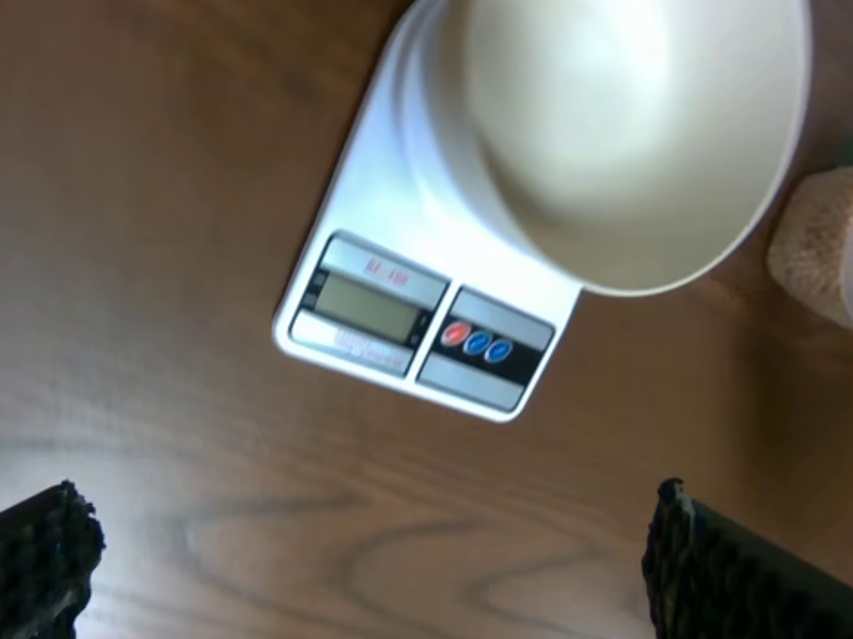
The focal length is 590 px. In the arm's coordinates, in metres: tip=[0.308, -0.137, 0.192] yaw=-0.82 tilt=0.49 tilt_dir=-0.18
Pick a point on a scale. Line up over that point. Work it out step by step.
Scale: pixel (428, 308)
Going straight down, the gripper lands at: (206, 324)
Error right in the image ≈ 0.105 m
Error up in the image ≈ 0.006 m
Image right, in the arm's axes = (cos(yaw), sin(yaw)) = (cos(-0.82), sin(-0.82)) = (0.682, -0.731)
Image up, in the arm's axes = (-sin(yaw), cos(yaw)) = (0.731, 0.682)
Move = error right × image right + error up × image up = 0.105 × (0.682, -0.731) + 0.006 × (0.731, 0.682) = (0.076, -0.073) m
Goal = tip + move = (0.308, -0.137) + (0.076, -0.073) = (0.384, -0.210) m
Distance to move = √(0.076² + (-0.073)²) = 0.105 m
Lined up before the move (within 0.02 m)? 0.105 ≥ 0.02, so no
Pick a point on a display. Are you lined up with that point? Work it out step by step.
Display: pixel (363, 308)
Going straight down, the gripper lands at: (206, 324)
Error right in the image ≈ 0.071 m
Error up in the image ≈ 0.007 m
Image right, in the arm's axes = (cos(yaw), sin(yaw)) = (cos(-0.82), sin(-0.82)) = (0.682, -0.731)
Image up, in the arm's axes = (-sin(yaw), cos(yaw)) = (0.731, 0.682)
Move = error right × image right + error up × image up = 0.071 × (0.682, -0.731) + 0.007 × (0.731, 0.682) = (0.054, -0.047) m
Goal = tip + move = (0.308, -0.137) + (0.054, -0.047) = (0.362, -0.184) m
Distance to move = √(0.054² + (-0.047)²) = 0.072 m
Lined up (within 0.02 m)? 0.072 ≥ 0.02, so no
